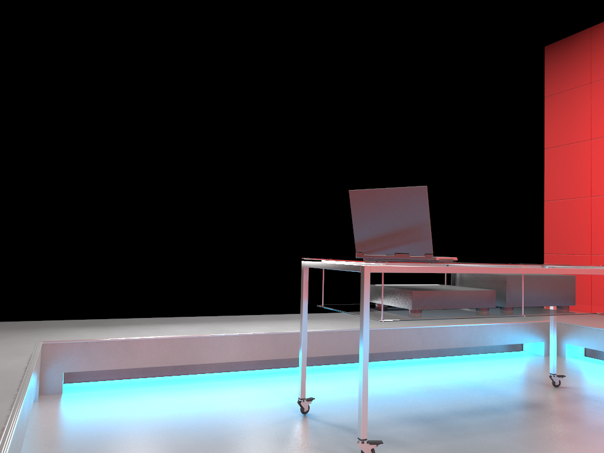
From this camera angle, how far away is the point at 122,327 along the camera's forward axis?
304 centimetres

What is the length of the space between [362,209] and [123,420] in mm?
1316

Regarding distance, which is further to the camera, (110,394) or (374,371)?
(374,371)

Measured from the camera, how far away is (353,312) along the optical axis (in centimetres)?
210

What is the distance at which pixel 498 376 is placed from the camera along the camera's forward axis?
313 cm

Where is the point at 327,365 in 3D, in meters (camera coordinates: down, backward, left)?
(0.88, -3.32, -0.16)

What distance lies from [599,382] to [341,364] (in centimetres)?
151

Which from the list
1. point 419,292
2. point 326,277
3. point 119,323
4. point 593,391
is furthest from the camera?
point 326,277

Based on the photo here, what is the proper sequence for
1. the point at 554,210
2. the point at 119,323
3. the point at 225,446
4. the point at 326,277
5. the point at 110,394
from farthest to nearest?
the point at 554,210 → the point at 326,277 → the point at 119,323 → the point at 110,394 → the point at 225,446

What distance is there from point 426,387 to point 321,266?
1153 mm

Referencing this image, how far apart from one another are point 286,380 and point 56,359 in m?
1.18

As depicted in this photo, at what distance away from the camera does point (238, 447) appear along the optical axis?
1898 mm

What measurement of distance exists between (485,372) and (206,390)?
1.72 metres

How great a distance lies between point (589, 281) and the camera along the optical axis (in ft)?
14.8

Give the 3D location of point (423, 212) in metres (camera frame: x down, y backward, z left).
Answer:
(-0.05, -1.98, -0.46)

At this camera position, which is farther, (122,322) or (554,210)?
(554,210)

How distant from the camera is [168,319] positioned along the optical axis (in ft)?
11.3

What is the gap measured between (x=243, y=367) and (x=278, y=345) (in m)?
0.29

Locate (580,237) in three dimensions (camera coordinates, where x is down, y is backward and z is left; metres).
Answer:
(0.10, -4.60, -2.45)

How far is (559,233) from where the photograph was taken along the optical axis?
480 cm

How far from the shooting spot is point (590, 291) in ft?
14.7

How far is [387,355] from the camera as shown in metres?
3.52

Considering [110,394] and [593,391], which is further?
[593,391]
